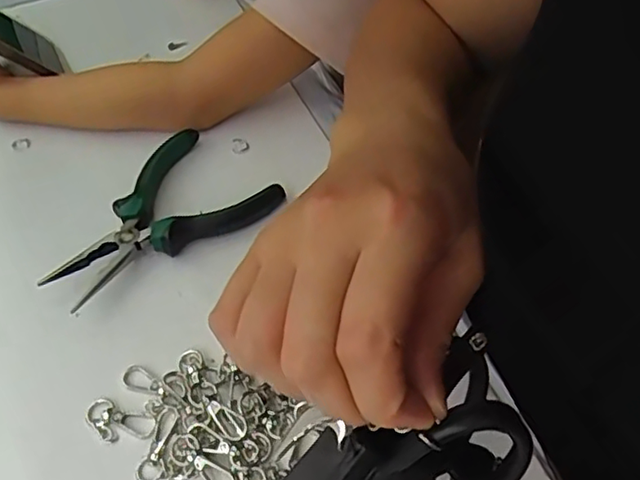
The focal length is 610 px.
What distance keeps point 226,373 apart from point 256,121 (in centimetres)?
21.4

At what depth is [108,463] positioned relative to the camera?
1.024 feet

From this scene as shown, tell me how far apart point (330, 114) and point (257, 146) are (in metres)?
0.071

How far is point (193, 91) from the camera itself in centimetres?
44.8

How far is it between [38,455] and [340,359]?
22.4 cm

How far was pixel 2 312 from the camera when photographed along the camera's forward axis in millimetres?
384

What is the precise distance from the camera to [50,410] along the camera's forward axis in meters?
0.331

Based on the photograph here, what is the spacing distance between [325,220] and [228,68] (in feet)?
0.965

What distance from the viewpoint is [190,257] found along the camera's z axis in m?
0.394

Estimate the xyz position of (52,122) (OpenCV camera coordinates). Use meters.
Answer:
(-0.206, -0.091, 0.471)

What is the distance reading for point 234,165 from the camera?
0.458 metres

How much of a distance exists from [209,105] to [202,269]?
13.8 cm

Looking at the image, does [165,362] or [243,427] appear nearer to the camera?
[243,427]

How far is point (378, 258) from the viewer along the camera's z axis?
6.97 inches

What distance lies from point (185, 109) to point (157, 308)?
0.523 feet

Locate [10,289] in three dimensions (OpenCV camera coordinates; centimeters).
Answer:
(-19.8, 3.2, 39.0)

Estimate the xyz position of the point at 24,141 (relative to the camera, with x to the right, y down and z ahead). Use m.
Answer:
(-0.225, -0.075, 0.465)

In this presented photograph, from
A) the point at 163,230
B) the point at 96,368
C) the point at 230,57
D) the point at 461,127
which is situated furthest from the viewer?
the point at 230,57

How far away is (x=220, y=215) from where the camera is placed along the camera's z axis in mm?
395

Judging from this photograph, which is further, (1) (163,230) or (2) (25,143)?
(2) (25,143)

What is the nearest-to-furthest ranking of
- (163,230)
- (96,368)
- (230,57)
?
(96,368) < (163,230) < (230,57)

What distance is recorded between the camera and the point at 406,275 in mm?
177

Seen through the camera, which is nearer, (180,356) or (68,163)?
(180,356)
